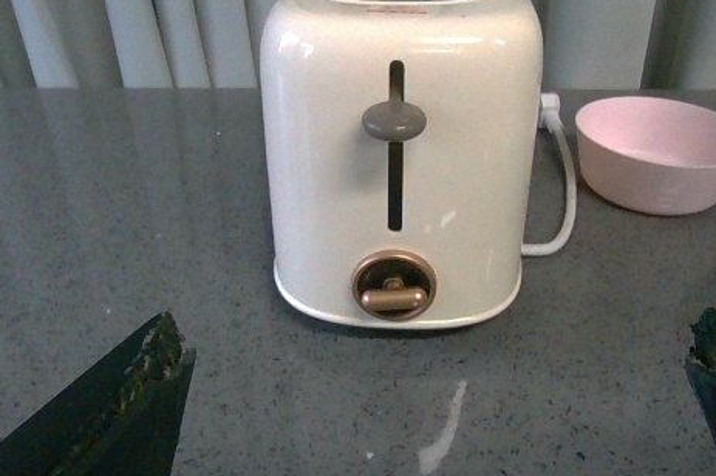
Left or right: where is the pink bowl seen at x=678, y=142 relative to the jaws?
Right, that's it.
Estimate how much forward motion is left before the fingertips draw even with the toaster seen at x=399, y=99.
Roughly 15 cm.
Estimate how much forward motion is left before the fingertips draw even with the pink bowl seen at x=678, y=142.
Approximately 35 cm.
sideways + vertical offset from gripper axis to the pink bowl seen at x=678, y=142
Go 23 cm right and 14 cm down.
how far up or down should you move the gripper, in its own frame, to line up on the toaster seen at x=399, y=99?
Go 2 cm down.
